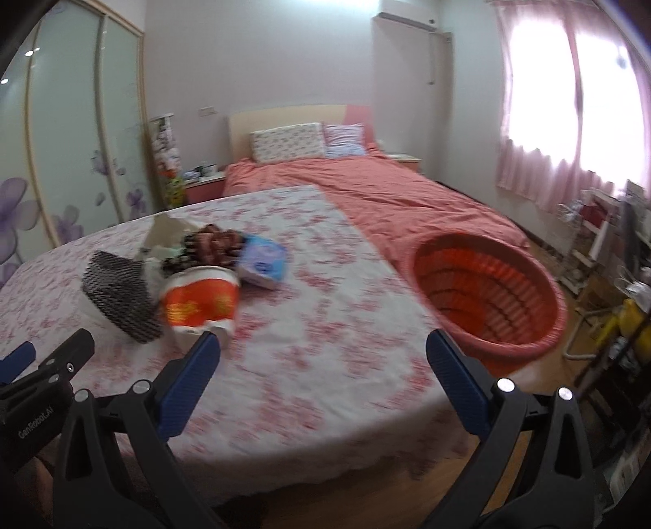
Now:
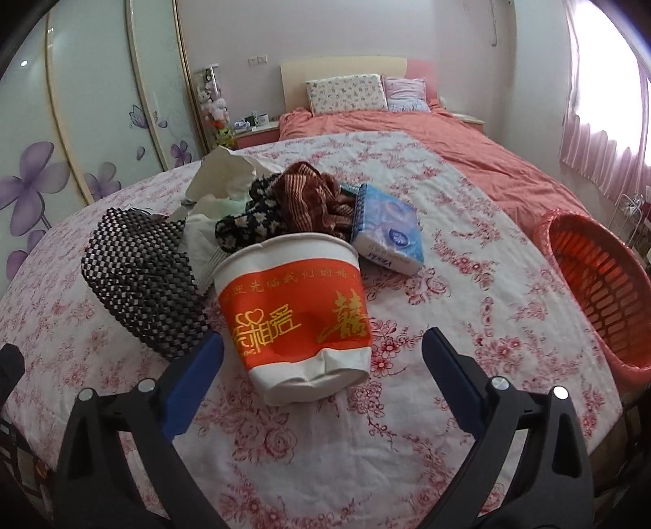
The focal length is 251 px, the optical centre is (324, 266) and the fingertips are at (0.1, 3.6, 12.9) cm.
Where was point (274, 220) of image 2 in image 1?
[194, 260]
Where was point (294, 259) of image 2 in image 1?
[198, 279]
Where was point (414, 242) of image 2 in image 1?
[276, 269]
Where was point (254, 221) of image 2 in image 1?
[181, 260]
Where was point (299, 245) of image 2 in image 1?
[202, 272]
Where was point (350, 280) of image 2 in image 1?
[226, 289]
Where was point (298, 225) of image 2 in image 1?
[204, 262]
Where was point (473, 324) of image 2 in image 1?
[308, 315]
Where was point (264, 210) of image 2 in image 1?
[188, 254]
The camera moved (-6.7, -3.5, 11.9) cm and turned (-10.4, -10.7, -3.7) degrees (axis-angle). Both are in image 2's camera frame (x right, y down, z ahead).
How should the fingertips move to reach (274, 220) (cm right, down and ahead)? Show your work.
Same point in image 1: (194, 260)
Lens distortion: too large to triangulate
Estimated depth ≈ 16.5 cm
Right of the camera = (x - centre x) · depth / focal length = (274 - 324) · 16.5 / 251 = -3.3 cm
Down from the camera = (y - centre y) · depth / focal length = (220 - 266) · 16.5 / 251 = -3.0 cm
Offset = (right, down, depth) - fingertips = (-3.3, -3.0, 16.5) - (0.1, 3.6, 12.9) = (-3.4, -6.6, 3.6) cm
Between the fingers? no
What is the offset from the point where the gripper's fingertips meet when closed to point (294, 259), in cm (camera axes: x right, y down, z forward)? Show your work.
Same point in image 1: (198, 279)
Lens distortion: too large to triangulate
Estimated depth ≈ 13.6 cm
Right of the camera = (x - centre x) · depth / focal length = (294 - 324) · 13.6 / 251 = -1.6 cm
Down from the camera = (y - centre y) · depth / focal length = (259 - 266) · 13.6 / 251 = -0.4 cm
Offset = (right, down, depth) - fingertips = (-1.6, -0.4, 13.6) - (0.1, 3.6, 12.9) = (-1.7, -4.0, 0.7) cm
Between the fingers? no
